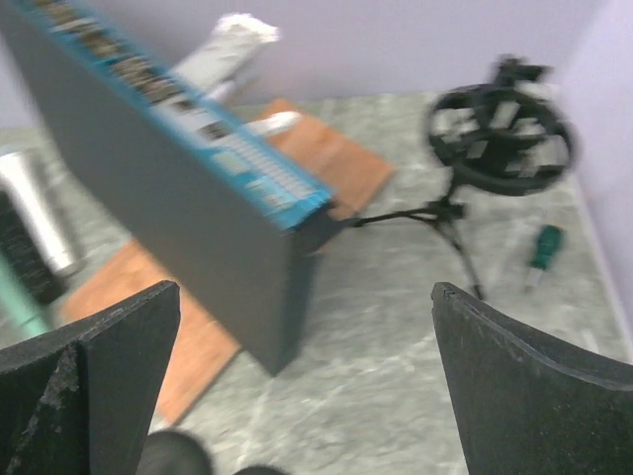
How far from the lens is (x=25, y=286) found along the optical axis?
1.817 ft

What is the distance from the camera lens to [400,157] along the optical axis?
63.6 centimetres

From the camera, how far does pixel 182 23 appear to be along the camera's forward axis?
563mm

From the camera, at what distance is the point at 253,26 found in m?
0.388

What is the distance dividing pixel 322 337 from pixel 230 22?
0.363 metres

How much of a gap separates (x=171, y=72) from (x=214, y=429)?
1.276 feet

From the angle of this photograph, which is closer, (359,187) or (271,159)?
(271,159)

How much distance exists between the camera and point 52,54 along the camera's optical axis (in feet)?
1.209

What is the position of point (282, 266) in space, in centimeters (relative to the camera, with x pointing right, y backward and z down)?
(-2.3, -29.2, 2.0)

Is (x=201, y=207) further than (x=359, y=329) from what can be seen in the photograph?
No

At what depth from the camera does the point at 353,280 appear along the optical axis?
0.562 metres

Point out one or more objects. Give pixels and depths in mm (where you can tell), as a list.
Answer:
- tall black box [169, 189]: 361 mm
- tripod [498, 123]
- green screwdriver [540, 248]: 541 mm

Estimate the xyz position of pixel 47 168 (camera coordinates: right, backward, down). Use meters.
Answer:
(-0.419, -0.666, -0.107)

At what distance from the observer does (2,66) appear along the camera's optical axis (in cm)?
60.6

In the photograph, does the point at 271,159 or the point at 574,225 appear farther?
the point at 574,225

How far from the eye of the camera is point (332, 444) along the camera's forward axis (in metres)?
0.484

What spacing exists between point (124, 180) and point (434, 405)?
16.67 inches

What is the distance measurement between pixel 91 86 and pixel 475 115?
0.984ft
